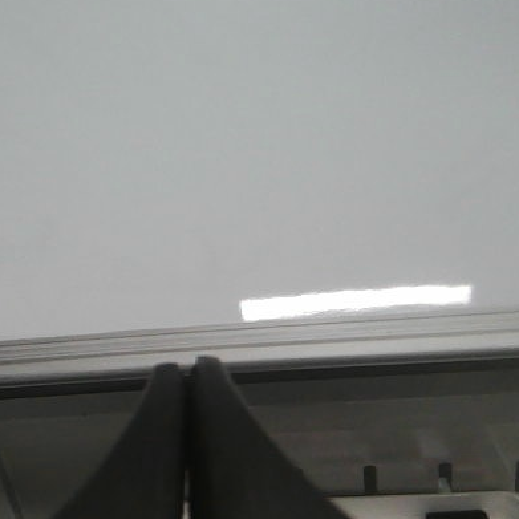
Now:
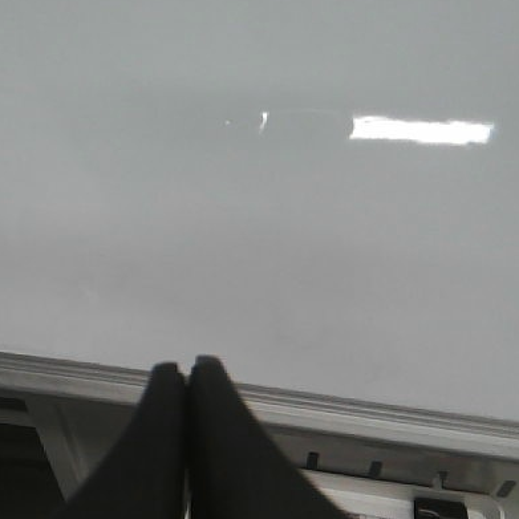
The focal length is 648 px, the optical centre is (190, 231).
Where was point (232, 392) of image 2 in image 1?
on the gripper
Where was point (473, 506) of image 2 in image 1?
[494, 512]
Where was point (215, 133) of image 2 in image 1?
[122, 75]
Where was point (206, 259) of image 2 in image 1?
[129, 199]
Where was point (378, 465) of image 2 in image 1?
[372, 471]
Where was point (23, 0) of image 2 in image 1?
out of view
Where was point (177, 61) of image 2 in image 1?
[79, 18]
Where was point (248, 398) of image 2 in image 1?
[192, 343]
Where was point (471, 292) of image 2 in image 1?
[397, 176]
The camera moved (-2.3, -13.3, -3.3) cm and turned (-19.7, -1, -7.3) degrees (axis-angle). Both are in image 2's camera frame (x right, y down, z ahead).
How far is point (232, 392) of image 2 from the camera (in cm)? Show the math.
Match in image 1: it moves with the camera, so can't triangulate
Estimated depth: about 10.0 cm
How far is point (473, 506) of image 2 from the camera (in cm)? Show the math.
Match in image 1: (494, 512)
Lens distortion: small
Corrected for the turn = (494, 512) rotated by (19.7, 1, 7.3) degrees = (458, 308)
Disparity in y = 308 - 506 = -198 px
Pixels from centre = 308 - 231 = 77 px
Depth = (focal length * move down - pixels from centre * move ahead) / disparity = (648 * (-13.3) - 77 * (-3.3)) / (-198) = (-8618.4 - (-254.1)) / (-198) = -8364.3 / (-198) = 42.2 cm
